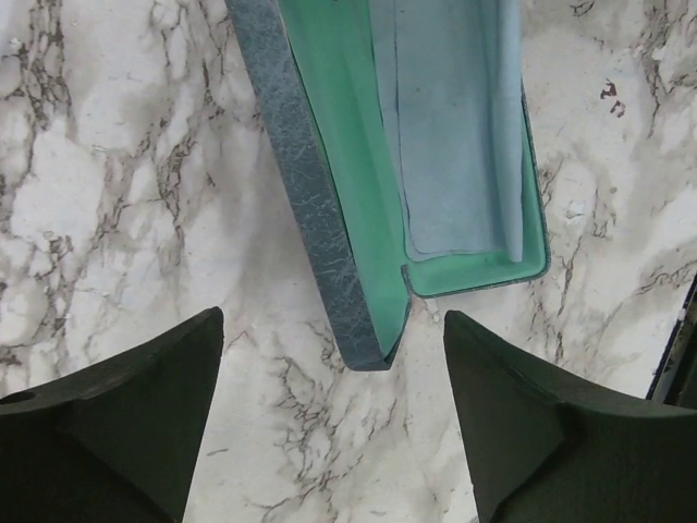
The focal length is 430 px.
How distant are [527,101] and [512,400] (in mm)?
194

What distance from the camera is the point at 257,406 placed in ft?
0.800

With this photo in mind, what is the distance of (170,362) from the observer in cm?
10.5

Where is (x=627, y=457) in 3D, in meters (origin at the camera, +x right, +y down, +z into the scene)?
(0.034, 0.023, 0.052)

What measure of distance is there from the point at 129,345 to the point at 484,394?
0.200m

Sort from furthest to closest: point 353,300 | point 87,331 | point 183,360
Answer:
point 87,331
point 353,300
point 183,360

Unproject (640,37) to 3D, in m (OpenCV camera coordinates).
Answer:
(0.157, -0.124, 0.229)

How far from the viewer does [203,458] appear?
246 millimetres

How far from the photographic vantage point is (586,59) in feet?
0.751

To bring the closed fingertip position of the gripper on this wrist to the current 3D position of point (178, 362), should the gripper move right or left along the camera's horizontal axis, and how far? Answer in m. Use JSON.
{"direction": "left", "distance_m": 0.038}

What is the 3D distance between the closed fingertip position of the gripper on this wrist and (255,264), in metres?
0.096

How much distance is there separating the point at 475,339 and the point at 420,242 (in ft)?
0.390

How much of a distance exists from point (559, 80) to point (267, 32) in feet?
0.577

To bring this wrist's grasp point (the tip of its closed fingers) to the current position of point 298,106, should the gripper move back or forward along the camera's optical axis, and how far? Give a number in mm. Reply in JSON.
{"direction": "back", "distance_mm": 20}

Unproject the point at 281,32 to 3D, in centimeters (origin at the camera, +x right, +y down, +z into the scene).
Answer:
(-2.1, -6.8, 12.3)

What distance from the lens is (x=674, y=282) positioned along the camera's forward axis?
255 millimetres

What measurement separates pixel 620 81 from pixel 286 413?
0.864 ft

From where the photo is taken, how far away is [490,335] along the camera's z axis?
118 millimetres

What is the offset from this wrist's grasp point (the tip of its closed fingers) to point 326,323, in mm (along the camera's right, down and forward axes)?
(-8, 13, 91)

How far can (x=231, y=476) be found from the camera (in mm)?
249

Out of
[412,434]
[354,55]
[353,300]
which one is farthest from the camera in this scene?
[412,434]

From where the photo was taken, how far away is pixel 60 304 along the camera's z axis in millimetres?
225

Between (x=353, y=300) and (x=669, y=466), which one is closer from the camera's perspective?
(x=669, y=466)

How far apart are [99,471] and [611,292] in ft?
0.877

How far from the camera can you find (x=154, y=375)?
3.80 inches

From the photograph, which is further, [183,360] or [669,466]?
[183,360]
